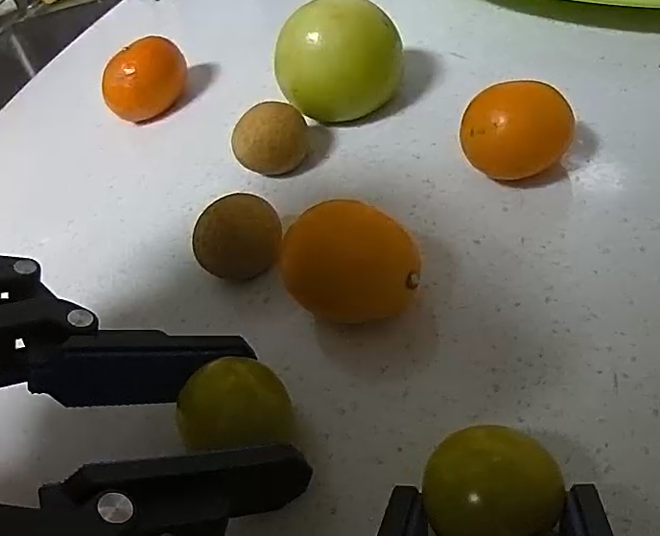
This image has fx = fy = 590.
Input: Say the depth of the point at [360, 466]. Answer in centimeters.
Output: 13.7
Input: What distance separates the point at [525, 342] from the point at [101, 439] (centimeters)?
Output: 12.7
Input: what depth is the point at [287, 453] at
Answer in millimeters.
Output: 125
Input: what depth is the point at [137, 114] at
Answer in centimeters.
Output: 26.6
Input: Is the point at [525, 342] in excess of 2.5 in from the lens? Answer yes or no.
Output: Yes.
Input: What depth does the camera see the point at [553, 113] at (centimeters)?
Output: 16.1
